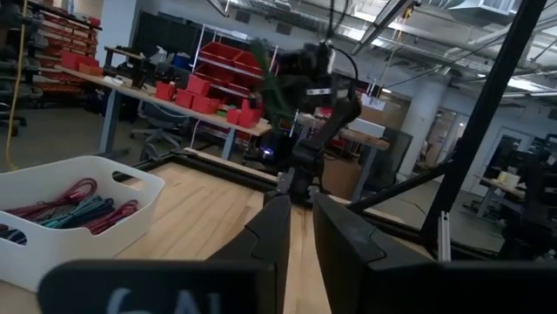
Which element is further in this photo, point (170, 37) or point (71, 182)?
point (170, 37)

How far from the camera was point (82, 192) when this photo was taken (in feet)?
1.403

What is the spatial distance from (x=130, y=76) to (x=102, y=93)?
1.717 m

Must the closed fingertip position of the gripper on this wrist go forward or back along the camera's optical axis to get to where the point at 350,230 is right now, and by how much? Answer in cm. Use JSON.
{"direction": "back", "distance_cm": 3.5}

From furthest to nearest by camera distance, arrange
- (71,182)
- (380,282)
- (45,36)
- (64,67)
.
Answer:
(45,36)
(64,67)
(71,182)
(380,282)

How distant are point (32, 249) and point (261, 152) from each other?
3.188 m

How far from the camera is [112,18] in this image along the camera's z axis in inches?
181.77

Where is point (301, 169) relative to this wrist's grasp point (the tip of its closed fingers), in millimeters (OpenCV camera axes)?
(47, 8, 647)

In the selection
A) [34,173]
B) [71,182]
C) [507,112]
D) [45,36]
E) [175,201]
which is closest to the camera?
[34,173]

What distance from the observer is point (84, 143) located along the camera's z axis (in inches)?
115.30

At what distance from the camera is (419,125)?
4725mm

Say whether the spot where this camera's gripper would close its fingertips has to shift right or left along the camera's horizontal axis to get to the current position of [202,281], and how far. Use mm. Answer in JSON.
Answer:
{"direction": "left", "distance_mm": 20}

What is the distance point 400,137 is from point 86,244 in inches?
110.50

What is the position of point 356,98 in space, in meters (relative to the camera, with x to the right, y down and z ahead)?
(0.235, -0.190, 0.872)

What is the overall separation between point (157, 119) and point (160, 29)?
194.2 centimetres

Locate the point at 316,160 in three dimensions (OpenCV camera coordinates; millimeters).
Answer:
(94, 4, 740)

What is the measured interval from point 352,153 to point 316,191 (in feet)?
5.807

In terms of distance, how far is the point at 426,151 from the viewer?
15.522ft

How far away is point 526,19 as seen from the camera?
615mm

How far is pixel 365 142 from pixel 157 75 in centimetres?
203.4

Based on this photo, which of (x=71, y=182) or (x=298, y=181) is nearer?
(x=71, y=182)

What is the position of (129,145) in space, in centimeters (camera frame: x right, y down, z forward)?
(-177.2, -16.7, 328.7)

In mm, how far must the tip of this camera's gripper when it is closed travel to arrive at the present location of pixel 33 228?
283

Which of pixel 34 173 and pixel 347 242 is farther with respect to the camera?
pixel 34 173

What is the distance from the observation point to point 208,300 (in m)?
0.035

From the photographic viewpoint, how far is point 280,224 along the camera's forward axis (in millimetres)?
77

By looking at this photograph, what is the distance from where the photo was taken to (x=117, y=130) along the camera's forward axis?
3647 millimetres
